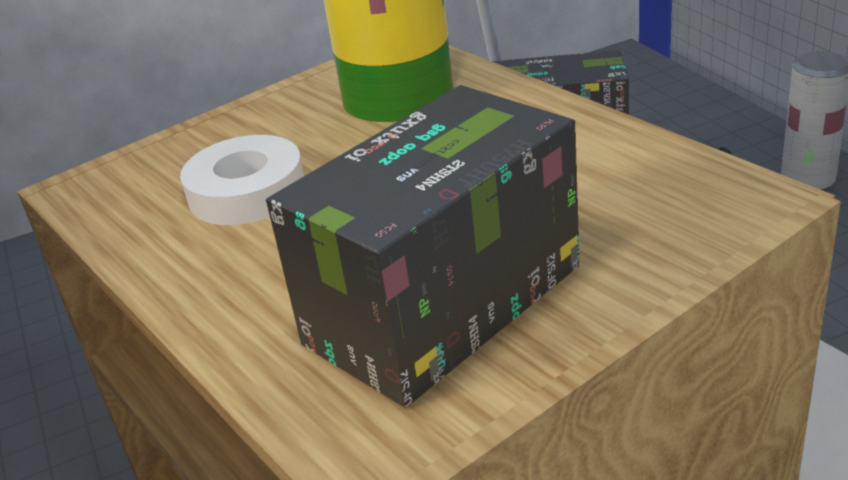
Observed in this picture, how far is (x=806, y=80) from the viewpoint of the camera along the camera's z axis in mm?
927

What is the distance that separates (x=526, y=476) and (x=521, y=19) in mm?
926

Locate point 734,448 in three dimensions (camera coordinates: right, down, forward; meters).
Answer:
(0.171, 0.115, 0.539)

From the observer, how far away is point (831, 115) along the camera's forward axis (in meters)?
0.939

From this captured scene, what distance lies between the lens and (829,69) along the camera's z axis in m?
0.919

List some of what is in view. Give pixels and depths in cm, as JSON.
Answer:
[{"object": "box", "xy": [429, 237], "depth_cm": 38.7}]

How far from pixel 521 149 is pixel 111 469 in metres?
0.520

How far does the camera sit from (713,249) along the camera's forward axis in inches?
18.94

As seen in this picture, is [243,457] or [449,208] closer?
[449,208]

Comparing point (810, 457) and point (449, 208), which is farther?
point (810, 457)

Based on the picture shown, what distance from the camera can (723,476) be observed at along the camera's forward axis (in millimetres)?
544

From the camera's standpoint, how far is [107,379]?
0.657m

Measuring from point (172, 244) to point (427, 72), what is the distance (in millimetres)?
195

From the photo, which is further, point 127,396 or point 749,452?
point 127,396

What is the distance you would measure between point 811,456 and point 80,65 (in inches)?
31.63

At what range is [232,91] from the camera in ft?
3.705

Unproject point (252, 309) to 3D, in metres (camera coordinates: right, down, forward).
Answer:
(-0.085, 0.034, 0.484)

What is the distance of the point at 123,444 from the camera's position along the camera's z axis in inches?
28.76
